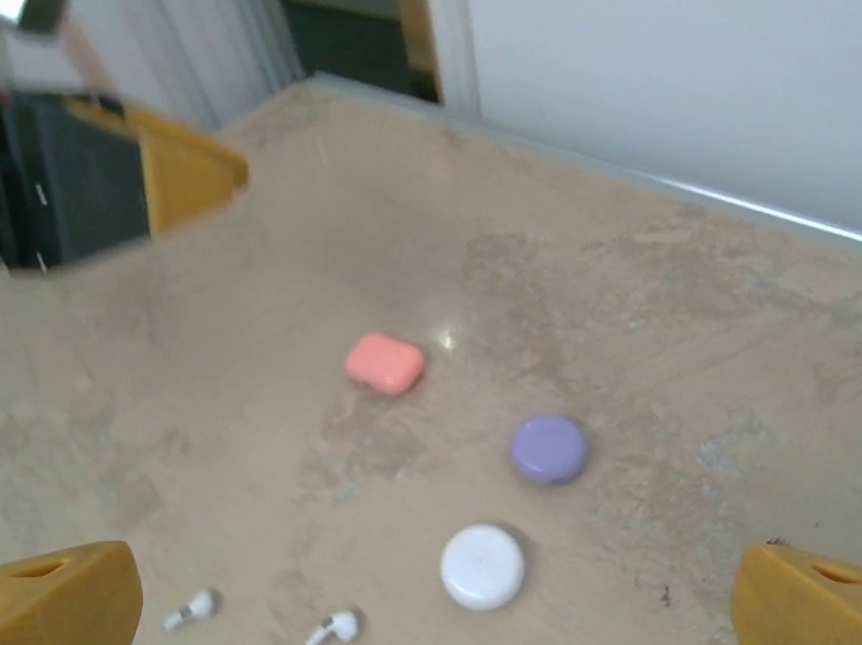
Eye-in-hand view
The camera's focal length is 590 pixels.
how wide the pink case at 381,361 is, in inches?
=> 2.3
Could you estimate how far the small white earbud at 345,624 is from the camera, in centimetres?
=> 34.9
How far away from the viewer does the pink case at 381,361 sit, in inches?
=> 18.1
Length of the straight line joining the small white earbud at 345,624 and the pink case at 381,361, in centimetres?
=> 19.0
